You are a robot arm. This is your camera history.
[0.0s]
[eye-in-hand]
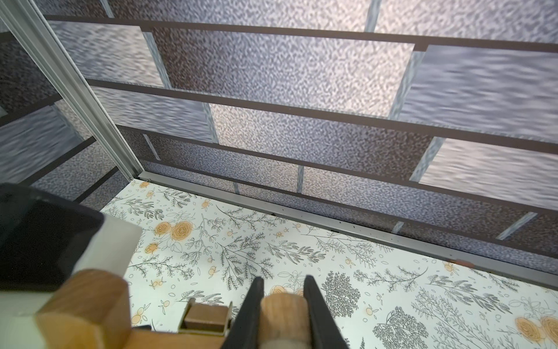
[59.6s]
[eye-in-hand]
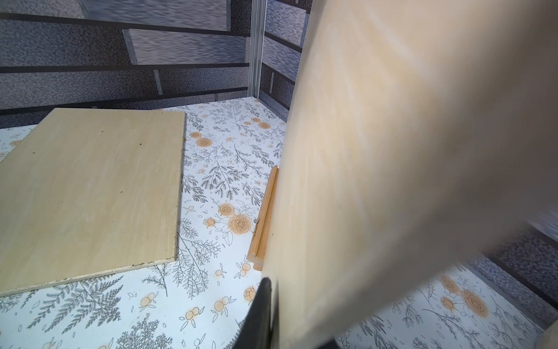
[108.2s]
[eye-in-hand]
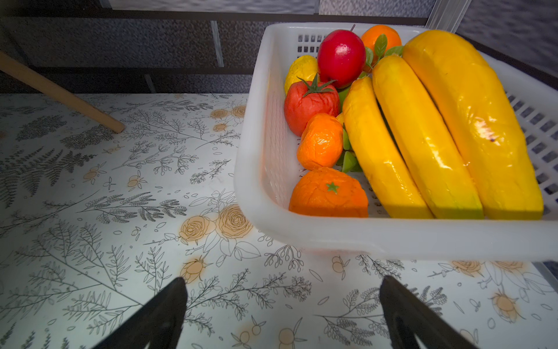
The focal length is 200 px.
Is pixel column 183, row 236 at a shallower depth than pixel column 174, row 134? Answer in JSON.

{"value": true}

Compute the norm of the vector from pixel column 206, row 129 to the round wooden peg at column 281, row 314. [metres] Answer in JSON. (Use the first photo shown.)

{"value_m": 0.359}

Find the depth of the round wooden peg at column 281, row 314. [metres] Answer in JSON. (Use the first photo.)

{"value_m": 0.071}

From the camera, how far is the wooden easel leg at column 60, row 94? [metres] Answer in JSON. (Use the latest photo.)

{"value_m": 0.231}

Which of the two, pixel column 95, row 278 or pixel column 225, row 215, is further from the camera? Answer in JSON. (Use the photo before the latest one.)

{"value": "pixel column 225, row 215"}

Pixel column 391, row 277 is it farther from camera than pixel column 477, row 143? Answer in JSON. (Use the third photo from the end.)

{"value": true}

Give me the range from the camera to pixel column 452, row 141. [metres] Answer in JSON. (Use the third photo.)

{"value_m": 0.153}

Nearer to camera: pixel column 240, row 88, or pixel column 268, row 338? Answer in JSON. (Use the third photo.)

{"value": "pixel column 268, row 338"}

